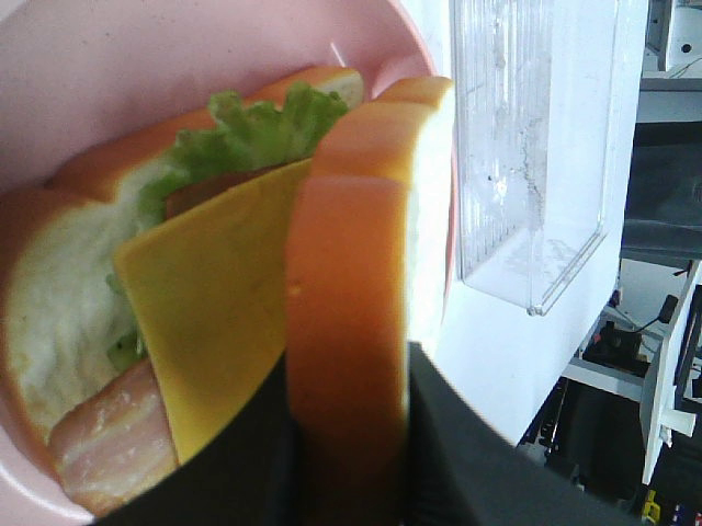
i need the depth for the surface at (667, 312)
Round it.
65 inches
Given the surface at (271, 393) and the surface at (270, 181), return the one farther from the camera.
the surface at (270, 181)
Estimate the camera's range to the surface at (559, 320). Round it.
21 inches
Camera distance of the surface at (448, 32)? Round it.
11 inches
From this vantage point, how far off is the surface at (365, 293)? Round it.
3 inches
